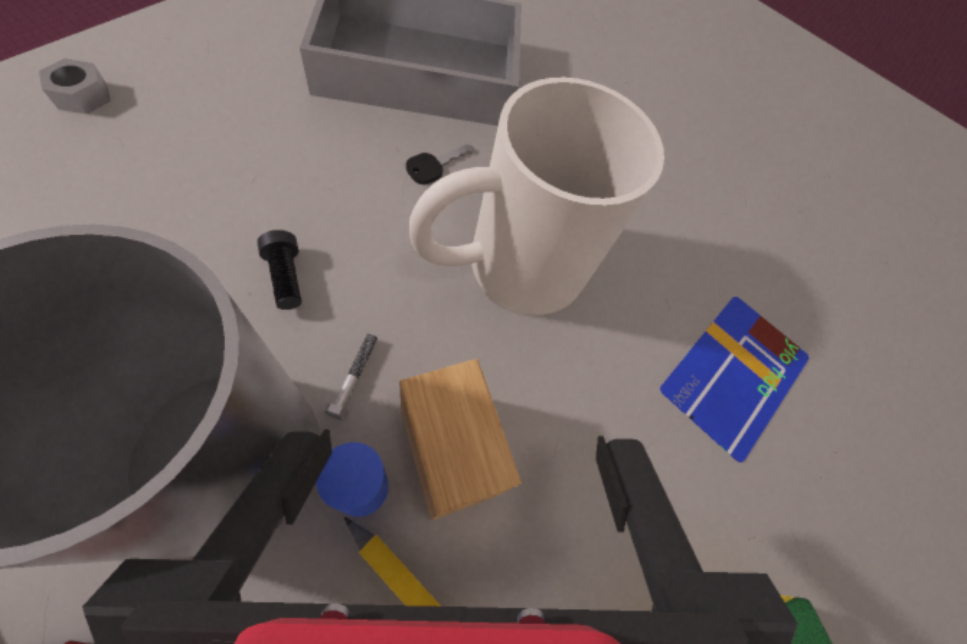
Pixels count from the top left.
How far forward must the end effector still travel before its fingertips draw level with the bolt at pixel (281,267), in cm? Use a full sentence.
Ignoring sideways offset, the bolt at pixel (281,267) is ahead of the fingertips along the approach axis by 9cm.
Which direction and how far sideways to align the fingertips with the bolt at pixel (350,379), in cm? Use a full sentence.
The sideways correction needed to align the end effector with the bolt at pixel (350,379) is 6cm left.
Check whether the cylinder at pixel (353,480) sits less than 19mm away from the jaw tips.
No
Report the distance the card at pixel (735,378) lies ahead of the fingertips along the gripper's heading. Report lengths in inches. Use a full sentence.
In the gripper's forward direction, the gap from the tips to the card at pixel (735,378) measures 4in.
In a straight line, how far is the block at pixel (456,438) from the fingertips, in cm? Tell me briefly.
The block at pixel (456,438) sits 2cm from the gripper's fingertips.
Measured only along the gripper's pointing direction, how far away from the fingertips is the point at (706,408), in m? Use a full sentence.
The along-axis distance from the fingertips to the point at (706,408) works out to 0.09m.
